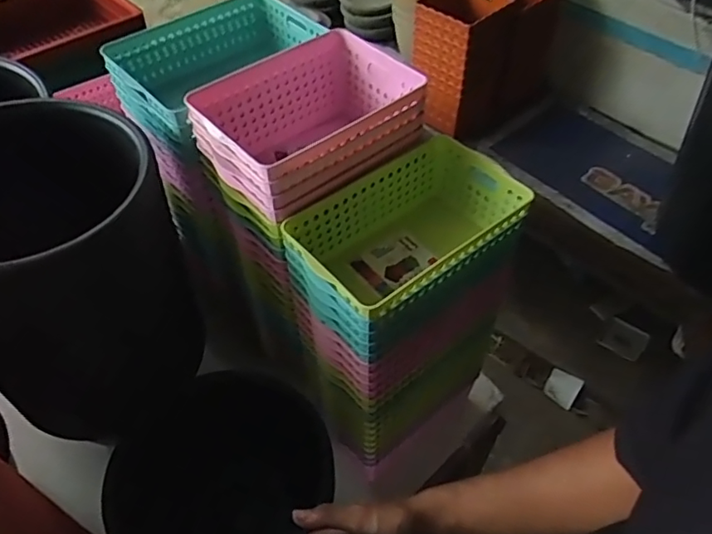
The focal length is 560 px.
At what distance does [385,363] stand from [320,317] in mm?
99

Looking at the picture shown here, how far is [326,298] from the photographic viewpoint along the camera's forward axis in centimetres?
63.4

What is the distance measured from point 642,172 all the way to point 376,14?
958 mm

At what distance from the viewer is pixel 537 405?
5.145 feet

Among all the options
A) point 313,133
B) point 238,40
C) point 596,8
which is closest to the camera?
point 313,133

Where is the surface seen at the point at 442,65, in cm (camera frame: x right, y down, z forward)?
(21.6, -50.4, 139.5)

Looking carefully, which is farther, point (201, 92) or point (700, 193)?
point (700, 193)

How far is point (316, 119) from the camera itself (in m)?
0.837

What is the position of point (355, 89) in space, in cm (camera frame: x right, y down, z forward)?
(-0.1, -25.9, 82.0)

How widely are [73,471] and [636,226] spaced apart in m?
1.288

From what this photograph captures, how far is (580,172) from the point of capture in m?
1.439

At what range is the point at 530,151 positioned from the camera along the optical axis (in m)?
1.504

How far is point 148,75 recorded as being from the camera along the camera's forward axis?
0.864 meters

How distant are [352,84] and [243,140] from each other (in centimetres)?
18.3

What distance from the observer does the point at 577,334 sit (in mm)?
1721

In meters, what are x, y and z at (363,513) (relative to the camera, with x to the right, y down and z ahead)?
(0.006, 0.215, 0.487)

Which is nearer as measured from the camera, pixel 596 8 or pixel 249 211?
pixel 249 211

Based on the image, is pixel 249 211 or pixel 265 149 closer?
pixel 249 211

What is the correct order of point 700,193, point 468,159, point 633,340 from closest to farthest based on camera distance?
point 468,159, point 700,193, point 633,340

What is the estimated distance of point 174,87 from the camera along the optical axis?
90.2cm

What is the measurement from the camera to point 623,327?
1.698 m

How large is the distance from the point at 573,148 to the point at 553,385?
0.663m

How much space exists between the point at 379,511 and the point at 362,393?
0.238 m
